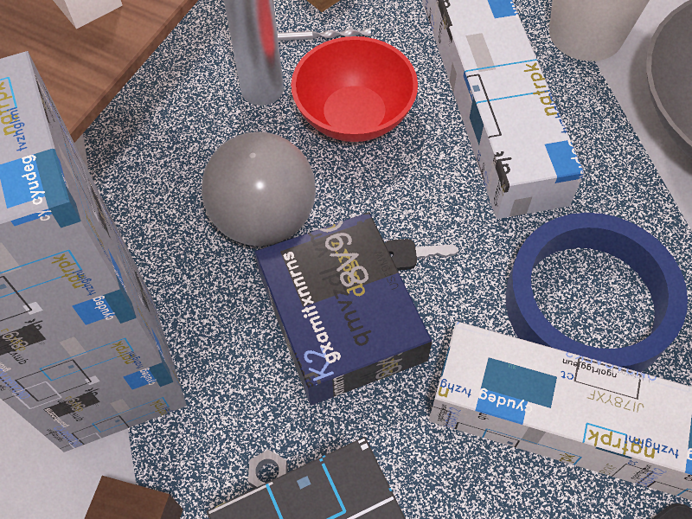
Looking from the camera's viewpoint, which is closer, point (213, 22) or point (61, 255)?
point (61, 255)

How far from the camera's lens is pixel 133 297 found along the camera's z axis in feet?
1.179

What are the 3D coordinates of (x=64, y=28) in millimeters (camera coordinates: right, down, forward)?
(-133, -109, 378)

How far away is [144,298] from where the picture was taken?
0.416m

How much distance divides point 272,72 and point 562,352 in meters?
0.257

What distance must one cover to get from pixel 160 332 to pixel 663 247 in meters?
0.288

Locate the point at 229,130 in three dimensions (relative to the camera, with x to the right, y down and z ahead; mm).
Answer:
(-78, -86, 534)

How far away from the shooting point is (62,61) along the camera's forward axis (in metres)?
0.368

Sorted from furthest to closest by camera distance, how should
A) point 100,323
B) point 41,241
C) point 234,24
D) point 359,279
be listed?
point 234,24, point 359,279, point 100,323, point 41,241

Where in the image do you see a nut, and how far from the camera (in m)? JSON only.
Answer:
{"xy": [261, 462], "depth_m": 0.419}

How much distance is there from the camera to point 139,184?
51.4cm

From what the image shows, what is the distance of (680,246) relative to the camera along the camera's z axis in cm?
48.7

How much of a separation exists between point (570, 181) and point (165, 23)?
247 mm

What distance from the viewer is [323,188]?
1.676ft

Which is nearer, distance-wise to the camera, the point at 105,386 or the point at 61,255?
the point at 61,255

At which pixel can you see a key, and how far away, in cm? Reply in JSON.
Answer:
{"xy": [411, 253], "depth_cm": 48.3}

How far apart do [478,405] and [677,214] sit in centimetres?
19.9

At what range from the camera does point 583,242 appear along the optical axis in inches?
18.96

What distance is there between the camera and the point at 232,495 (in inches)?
16.47
